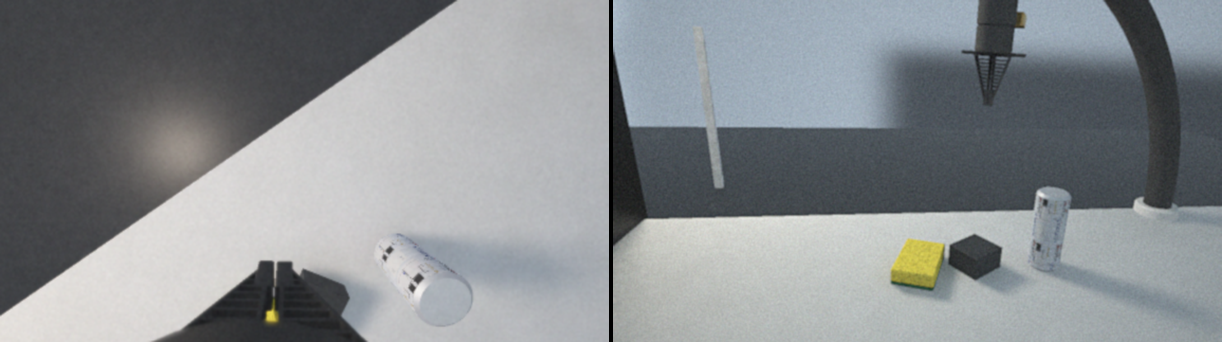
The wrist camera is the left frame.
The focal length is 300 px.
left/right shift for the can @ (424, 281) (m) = right by 0.127
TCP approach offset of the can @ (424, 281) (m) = 0.117
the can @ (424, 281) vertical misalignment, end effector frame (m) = down by 0.057
